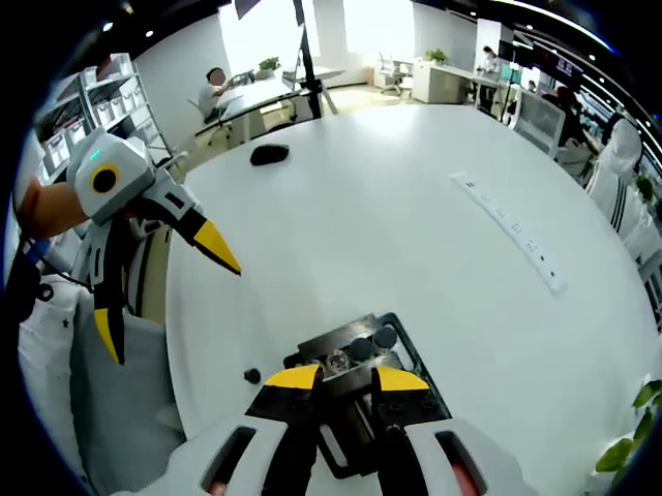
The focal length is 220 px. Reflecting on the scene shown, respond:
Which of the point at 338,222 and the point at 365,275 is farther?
the point at 338,222

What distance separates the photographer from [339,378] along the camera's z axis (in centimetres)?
17.0

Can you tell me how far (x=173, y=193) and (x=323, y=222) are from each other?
0.22 metres

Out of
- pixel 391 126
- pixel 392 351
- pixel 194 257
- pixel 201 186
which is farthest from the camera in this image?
pixel 391 126

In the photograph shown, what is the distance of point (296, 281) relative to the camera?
277 millimetres

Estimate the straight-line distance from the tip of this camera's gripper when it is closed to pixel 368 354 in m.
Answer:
0.04

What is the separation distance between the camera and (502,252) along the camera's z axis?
0.27 meters

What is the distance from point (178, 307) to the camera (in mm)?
268

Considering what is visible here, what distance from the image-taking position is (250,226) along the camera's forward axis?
13.38 inches

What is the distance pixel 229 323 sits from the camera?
0.25m

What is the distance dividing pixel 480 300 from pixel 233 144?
3.03 meters

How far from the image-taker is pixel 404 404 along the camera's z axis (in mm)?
67

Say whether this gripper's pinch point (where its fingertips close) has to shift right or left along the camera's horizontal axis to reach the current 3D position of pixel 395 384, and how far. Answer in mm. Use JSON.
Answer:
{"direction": "right", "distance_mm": 19}

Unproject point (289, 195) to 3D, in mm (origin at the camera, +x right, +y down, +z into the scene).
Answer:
(-94, -123, 373)

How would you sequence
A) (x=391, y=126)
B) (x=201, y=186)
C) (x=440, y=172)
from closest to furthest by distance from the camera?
(x=440, y=172), (x=201, y=186), (x=391, y=126)

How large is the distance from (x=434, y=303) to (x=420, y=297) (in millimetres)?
20

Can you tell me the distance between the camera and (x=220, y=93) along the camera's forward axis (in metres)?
1.85

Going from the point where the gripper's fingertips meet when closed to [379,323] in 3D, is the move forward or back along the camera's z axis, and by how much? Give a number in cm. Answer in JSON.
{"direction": "forward", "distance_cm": 7.0}

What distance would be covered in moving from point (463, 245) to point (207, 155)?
3089mm

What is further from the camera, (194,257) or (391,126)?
(391,126)

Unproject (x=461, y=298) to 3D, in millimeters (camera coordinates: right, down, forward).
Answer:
(151, 43, 244)

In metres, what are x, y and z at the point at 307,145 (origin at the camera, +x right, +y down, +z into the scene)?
(-0.083, -0.293, 0.479)

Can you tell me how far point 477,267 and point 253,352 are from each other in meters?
0.31

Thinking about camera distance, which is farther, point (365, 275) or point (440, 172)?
point (440, 172)

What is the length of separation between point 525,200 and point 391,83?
4182mm

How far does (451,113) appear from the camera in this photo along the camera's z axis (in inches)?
23.89

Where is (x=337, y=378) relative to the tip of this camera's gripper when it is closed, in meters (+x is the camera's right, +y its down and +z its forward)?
(-0.007, 0.037, 0.045)
